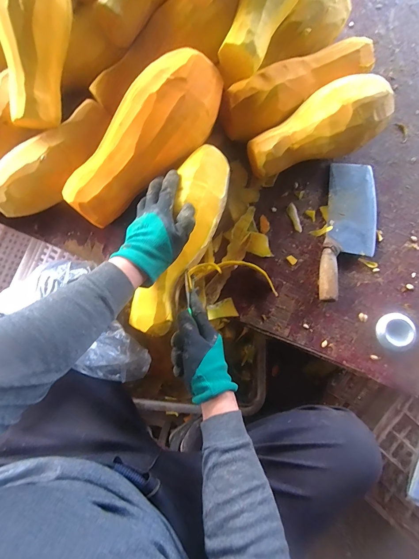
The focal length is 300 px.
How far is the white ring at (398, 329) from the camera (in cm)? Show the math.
Edge pixels: (374, 331), (416, 331)
Real size ≈ 7.1 cm
Size in pixels = 416 − 374 = 42 px
Distance = focal length × real size ÷ size in pixels = 300 × 7.1 ÷ 42 = 50.7 cm
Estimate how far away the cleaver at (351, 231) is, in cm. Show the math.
Edge pixels: (351, 164), (336, 300)
Real size ≈ 25.1 cm
Size in pixels = √((351 − 336)² + (300 − 164)²) = 137 px
Distance = focal length × real size ÷ size in pixels = 300 × 25.1 ÷ 137 = 55.0 cm
